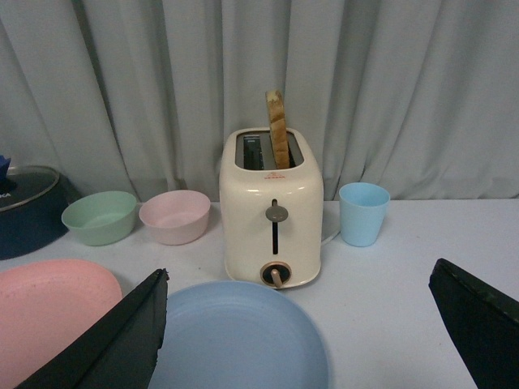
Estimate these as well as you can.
Work out where to send the fingers, relative to themselves, to reach the blue plate @ x=239, y=335. Answer: Left 3.2 centimetres, down 25.5 centimetres, forward 16.7 centimetres
Distance the end effector must still advance to come level with the pink plate @ x=49, y=316? Answer: 19.7 centimetres
How far do the fingertips need to slide left or right to match up with the pink plate @ x=49, y=316? Answer: Left 27.3 centimetres
